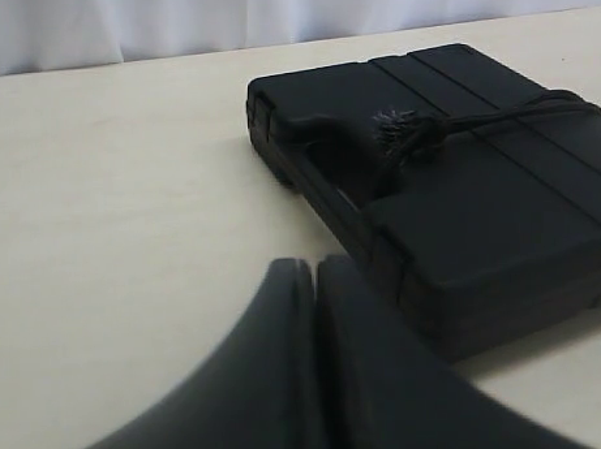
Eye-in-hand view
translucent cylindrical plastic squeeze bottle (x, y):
no translucent cylindrical plastic squeeze bottle in this image
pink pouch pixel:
no pink pouch visible
estimated 3D distance, the spot at pixel (424, 63) to the spot at pixel (219, 441) (millimetres):
486
depth to the spot at pixel (479, 445) (millimetres):
59
